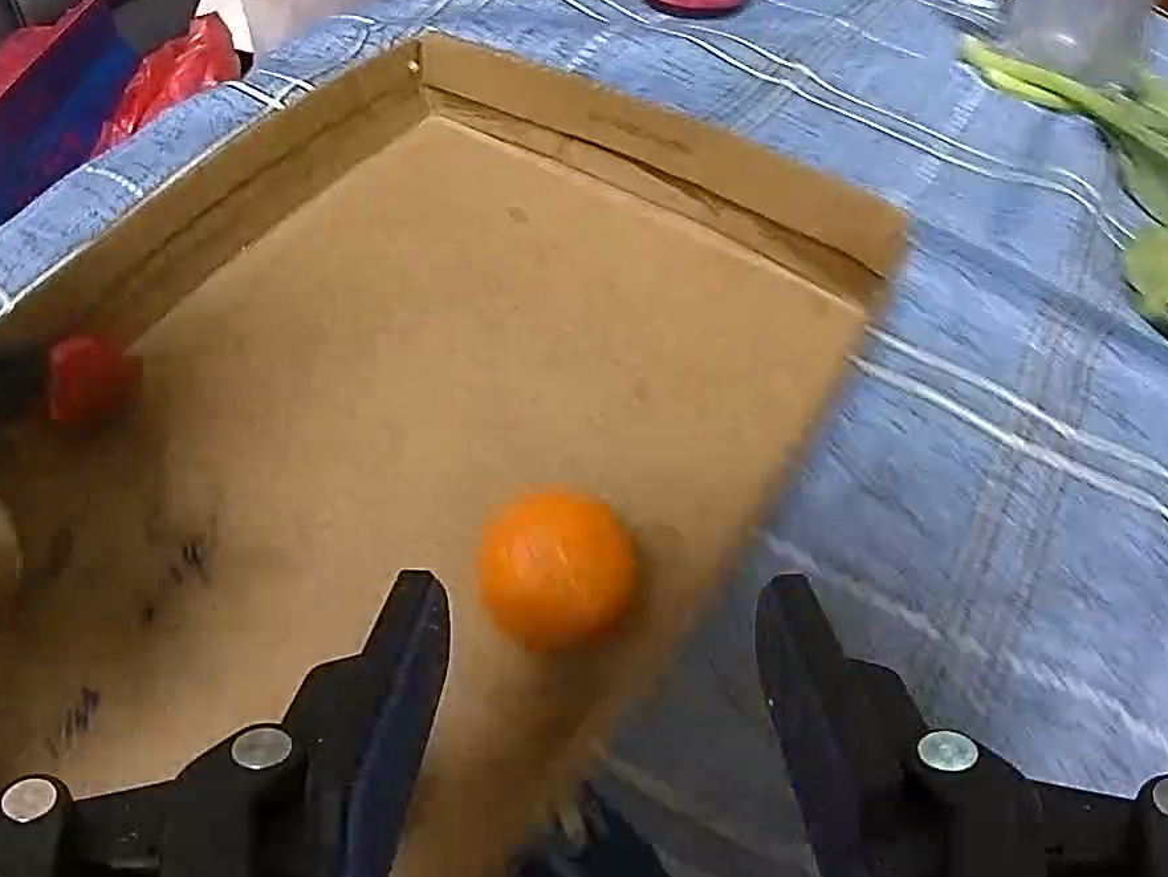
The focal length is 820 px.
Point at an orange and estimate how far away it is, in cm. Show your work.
Pixel: (558, 567)
Edge pixels: (473, 573), (643, 573)
Size in the image = 643 − 473 = 170 px
Actual size ≈ 3.7 cm
Distance = focal length × actual size ÷ size in the image = 820 × 3.7 ÷ 170 = 17.8 cm
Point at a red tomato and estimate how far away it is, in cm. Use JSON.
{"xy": [88, 374], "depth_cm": 20.7}
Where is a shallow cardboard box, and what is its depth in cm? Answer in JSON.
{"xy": [650, 141], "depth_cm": 26.7}
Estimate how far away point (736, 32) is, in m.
0.372
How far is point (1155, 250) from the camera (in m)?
0.280
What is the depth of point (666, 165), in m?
0.268
